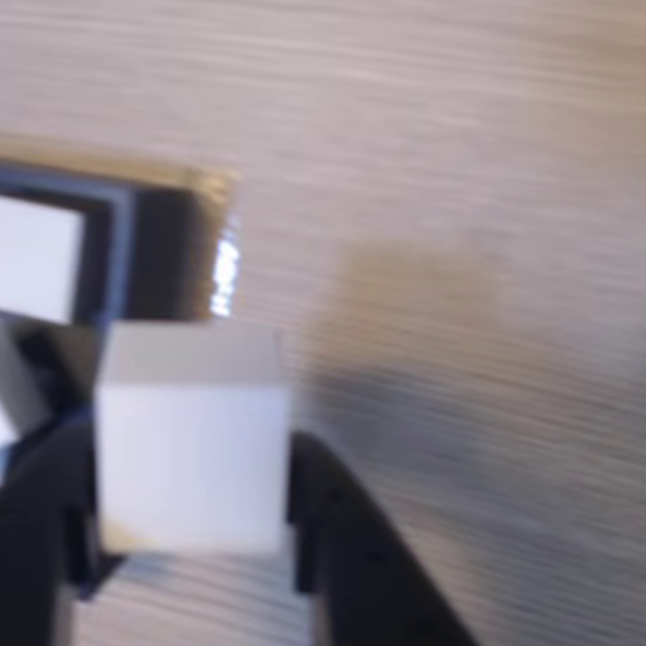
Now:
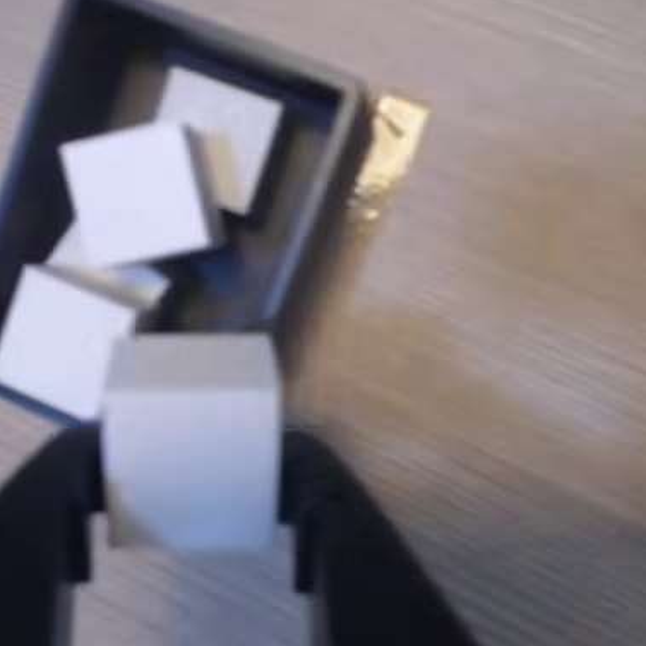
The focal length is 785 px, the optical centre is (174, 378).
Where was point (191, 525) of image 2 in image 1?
moved
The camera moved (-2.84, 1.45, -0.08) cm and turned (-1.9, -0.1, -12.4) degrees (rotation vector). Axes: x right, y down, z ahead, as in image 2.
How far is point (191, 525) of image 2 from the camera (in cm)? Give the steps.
Same point in image 1: it moved, so can't triangulate
Depth by eye ≈ 12.4 cm
